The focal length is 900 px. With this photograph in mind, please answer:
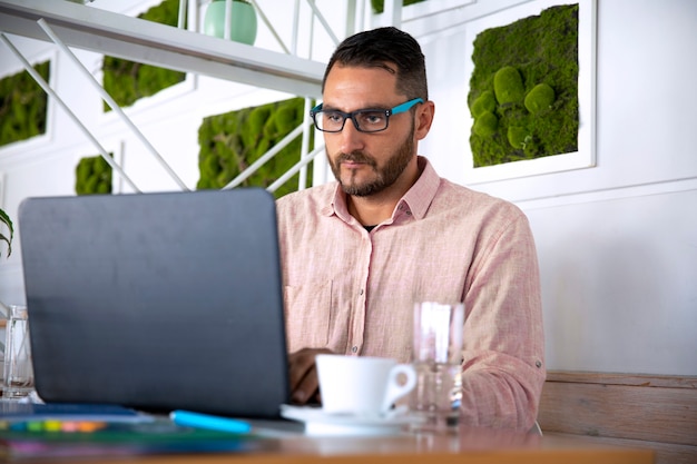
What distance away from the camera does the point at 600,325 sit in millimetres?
1709

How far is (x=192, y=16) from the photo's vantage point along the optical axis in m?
2.97

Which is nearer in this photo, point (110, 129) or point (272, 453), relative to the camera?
point (272, 453)

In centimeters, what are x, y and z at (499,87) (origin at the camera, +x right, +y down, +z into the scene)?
(32, -31, 193)

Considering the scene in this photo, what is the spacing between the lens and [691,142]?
157cm

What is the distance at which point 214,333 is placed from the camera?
82 cm

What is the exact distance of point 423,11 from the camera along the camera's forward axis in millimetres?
2193

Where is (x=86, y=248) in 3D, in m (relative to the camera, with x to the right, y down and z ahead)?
(-0.26, 0.02, 0.88)

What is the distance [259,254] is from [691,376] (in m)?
1.04

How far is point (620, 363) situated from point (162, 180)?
79.3 inches

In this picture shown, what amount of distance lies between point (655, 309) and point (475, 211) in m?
0.37

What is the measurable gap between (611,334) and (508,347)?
37 centimetres

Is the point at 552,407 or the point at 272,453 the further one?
the point at 552,407

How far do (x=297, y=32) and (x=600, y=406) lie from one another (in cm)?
130

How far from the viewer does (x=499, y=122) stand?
194cm

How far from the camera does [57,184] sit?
393 cm

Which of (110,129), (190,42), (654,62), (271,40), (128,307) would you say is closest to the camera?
(128,307)

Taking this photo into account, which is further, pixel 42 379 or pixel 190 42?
pixel 190 42

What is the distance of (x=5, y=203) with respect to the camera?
435 cm

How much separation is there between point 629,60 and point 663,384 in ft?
1.97

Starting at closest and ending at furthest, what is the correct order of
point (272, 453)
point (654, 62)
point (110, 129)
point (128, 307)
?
point (272, 453), point (128, 307), point (654, 62), point (110, 129)

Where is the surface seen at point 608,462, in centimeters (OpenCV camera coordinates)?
(20, 18, 69)

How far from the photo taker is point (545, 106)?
1.82m
